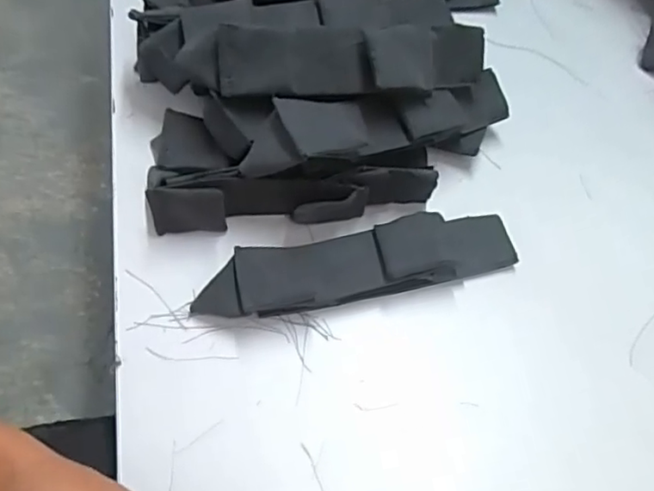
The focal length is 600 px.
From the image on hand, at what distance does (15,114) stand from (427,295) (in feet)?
5.145

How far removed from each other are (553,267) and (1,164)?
146.9cm

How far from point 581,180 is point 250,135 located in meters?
0.264

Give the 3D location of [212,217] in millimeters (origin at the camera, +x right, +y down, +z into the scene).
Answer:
(-80, -20, 422)

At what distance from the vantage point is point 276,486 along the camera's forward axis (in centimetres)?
34.9

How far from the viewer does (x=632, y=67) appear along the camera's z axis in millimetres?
533

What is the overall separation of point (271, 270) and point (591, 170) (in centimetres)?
27.4

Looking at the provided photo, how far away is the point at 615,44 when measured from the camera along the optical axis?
540 millimetres

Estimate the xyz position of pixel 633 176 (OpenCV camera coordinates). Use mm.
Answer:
(246, -56, 479)

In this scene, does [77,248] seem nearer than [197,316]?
No

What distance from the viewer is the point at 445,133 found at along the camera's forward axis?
44.0 cm

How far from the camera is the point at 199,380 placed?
0.379 metres

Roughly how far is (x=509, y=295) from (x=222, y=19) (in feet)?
0.887

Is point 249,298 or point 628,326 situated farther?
point 628,326

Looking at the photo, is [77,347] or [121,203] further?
[77,347]

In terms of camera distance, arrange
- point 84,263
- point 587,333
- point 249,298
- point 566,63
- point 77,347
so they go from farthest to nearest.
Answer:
point 84,263
point 77,347
point 566,63
point 587,333
point 249,298

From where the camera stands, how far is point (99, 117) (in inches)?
65.13

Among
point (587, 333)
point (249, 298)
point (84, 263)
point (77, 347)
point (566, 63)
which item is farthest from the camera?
point (84, 263)

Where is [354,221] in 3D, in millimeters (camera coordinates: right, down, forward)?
(21, -17, 442)

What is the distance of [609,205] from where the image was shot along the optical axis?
464 millimetres

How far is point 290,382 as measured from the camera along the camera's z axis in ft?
1.239

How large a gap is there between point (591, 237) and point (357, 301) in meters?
0.187

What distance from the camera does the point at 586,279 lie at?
0.432 m
